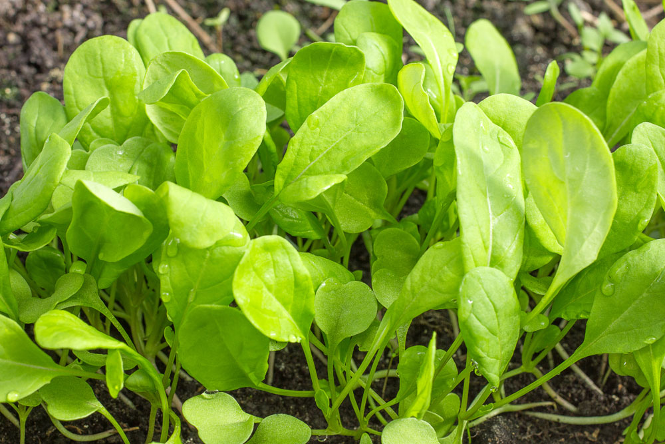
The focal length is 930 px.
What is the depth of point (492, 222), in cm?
25.3
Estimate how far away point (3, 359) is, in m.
0.252
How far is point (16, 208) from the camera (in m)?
0.262
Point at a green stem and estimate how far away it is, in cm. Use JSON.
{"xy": [538, 381], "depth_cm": 27.5}
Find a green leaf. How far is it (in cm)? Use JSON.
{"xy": [570, 185], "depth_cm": 24.3}
